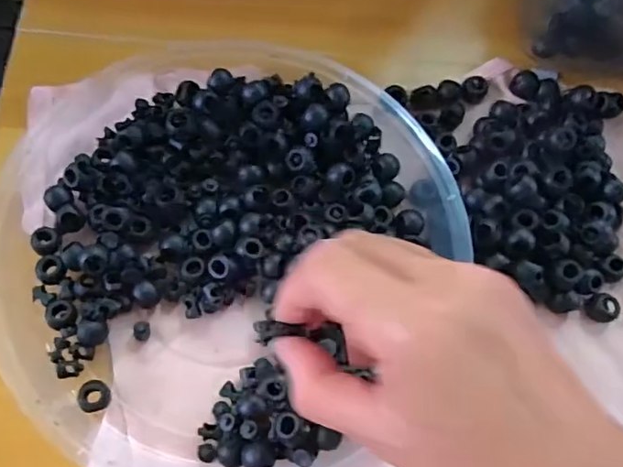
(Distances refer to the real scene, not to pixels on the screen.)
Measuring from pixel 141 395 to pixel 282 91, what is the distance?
0.598 feet

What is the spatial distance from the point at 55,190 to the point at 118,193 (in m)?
0.03

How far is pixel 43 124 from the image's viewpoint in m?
0.33

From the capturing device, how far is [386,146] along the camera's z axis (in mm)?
344

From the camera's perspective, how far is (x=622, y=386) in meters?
0.32

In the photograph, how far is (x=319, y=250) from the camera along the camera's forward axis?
205 millimetres

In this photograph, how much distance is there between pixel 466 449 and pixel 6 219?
23.3cm

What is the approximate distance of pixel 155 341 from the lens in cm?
29.3

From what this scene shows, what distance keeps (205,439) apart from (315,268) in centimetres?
12.2

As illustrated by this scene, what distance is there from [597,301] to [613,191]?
6.1cm

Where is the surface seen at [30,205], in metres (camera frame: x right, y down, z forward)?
(-0.158, -0.016, 0.311)

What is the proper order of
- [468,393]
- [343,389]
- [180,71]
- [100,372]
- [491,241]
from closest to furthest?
[468,393], [343,389], [100,372], [491,241], [180,71]

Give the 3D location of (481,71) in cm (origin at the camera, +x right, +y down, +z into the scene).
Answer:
(10.4, -10.0, 37.3)

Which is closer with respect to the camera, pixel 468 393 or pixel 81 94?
pixel 468 393

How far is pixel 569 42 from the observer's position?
359 mm

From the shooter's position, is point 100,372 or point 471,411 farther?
point 100,372

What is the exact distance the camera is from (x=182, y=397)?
28.4 centimetres

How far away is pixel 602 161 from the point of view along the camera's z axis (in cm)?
34.4

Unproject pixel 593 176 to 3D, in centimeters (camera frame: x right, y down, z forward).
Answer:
(15.1, -3.1, 33.0)

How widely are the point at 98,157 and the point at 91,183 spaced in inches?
0.73

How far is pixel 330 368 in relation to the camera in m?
0.21

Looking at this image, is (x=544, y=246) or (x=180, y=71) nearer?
(x=544, y=246)

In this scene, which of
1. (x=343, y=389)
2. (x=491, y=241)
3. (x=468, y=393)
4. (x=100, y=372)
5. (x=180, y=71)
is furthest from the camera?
(x=180, y=71)
